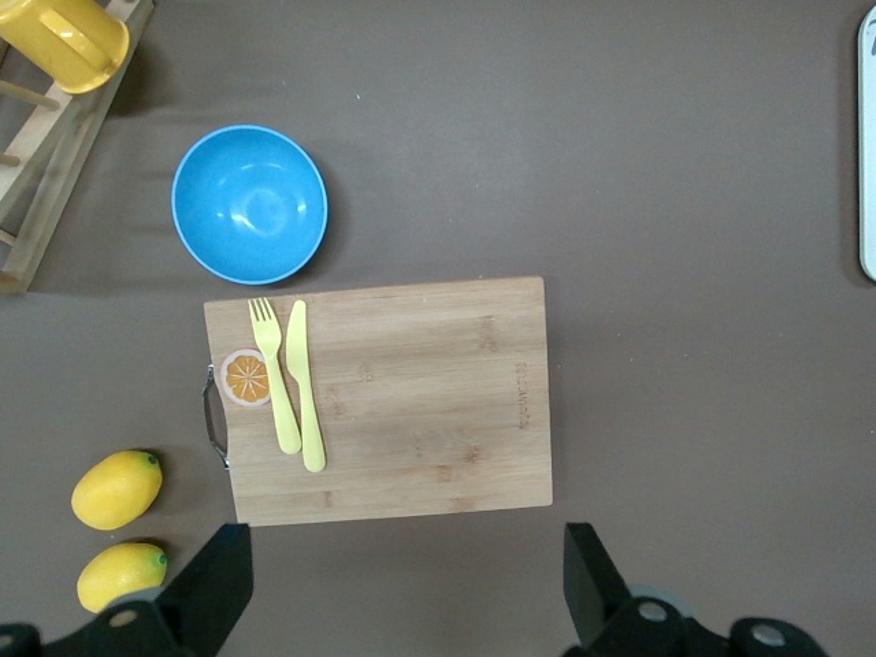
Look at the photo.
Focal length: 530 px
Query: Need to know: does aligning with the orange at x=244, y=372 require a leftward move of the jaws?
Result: yes
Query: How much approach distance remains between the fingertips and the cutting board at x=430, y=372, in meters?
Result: About 0.360 m.
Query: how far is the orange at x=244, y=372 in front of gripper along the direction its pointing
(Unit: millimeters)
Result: 356 mm ahead.
